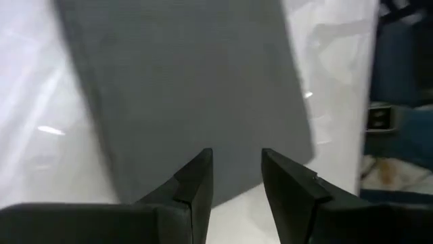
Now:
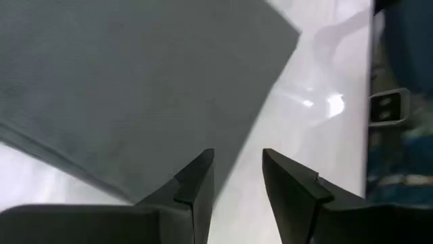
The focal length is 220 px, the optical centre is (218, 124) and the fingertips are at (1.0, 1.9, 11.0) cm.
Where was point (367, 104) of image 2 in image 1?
[365, 114]
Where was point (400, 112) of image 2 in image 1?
[390, 123]
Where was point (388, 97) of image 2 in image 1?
[381, 111]
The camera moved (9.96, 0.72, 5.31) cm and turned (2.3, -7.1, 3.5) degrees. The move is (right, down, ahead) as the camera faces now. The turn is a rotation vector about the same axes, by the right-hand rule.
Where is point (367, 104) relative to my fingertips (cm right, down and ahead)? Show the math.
Same point in image 1: (365, 114)
Lens distortion: small
Corrected for the turn = (365, 114) rotated by (-2.3, 7.1, -3.5) degrees = (407, 112)
Parallax in x = 407 - 367 = 40 px
Pixels from centre = 407 - 218 = 189 px
Depth = (focal length * move right - pixels from centre * move ahead) / parallax = (220 * 9.96 - 189 * 5.31) / 40 = (2191.2 - 1003.59) / 40 = 1187.61 / 40 = 29.7 cm
Right of the camera ~ 20.4 cm
Down from the camera ~ -2.7 cm
From the fingertips = (right, down, depth) - fingertips = (20.4, -2.7, 29.7) - (1.0, 1.9, 11.0) = (19.4, -4.6, 18.7) cm
Is that point where the fingertips would close? no
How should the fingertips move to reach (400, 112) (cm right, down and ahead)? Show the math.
Same point in image 1: (390, 123)
Lens distortion: small
Corrected for the turn = (390, 123) rotated by (-2.3, 7.1, -3.5) degrees = (439, 120)
Parallax in x = 439 - 400 = 39 px
Pixels from centre = 439 - 218 = 221 px
Depth = (focal length * move right - pixels from centre * move ahead) / parallax = (220 * 9.96 - 221 * 5.31) / 39 = (2191.2 - 1173.51) / 39 = 1017.69 / 39 = 26.1 cm
Right of the camera ~ 22.0 cm
Down from the camera ~ -1.5 cm
From the fingertips = (right, down, depth) - fingertips = (22.0, -1.5, 26.1) - (1.0, 1.9, 11.0) = (21.0, -3.4, 15.1) cm
Is that point where the fingertips would close? no
